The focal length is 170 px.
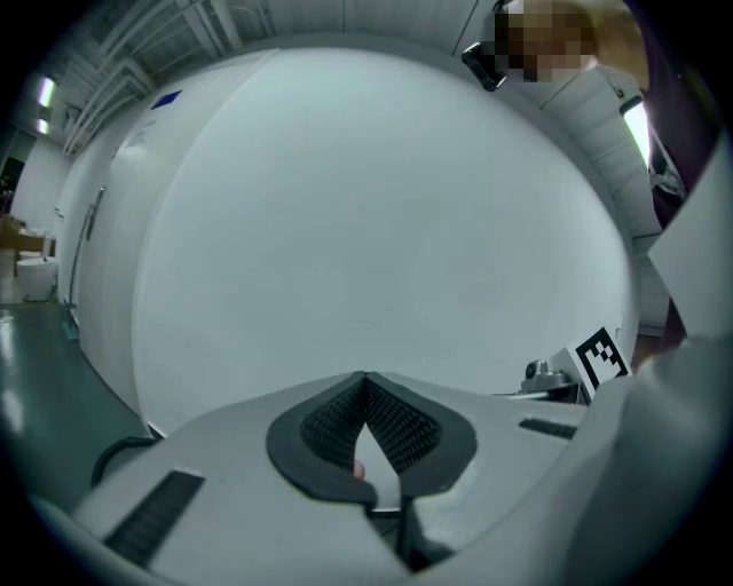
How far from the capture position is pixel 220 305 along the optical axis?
38.9 centimetres

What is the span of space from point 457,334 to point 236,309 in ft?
2.057

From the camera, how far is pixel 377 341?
43.9 centimetres

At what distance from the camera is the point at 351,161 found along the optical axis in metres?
0.429

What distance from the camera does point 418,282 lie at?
0.452m

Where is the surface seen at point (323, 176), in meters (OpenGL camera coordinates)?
(-0.120, 0.319, -0.420)

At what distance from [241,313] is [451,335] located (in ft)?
1.940

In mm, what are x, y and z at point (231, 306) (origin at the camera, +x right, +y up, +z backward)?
(-361, -39, -394)

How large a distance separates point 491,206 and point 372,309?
0.540 metres

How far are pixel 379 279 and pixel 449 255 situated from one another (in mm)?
219

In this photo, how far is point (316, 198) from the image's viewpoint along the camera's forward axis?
16.50 inches

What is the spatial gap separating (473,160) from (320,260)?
64.2cm

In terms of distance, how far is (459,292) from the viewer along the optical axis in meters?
0.470

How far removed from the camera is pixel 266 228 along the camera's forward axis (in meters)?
0.404

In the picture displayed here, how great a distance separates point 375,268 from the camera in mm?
438

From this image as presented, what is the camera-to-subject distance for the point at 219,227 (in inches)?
15.20

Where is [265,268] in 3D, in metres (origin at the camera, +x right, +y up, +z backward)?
(-0.262, 0.060, -0.405)

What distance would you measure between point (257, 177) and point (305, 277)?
0.338m
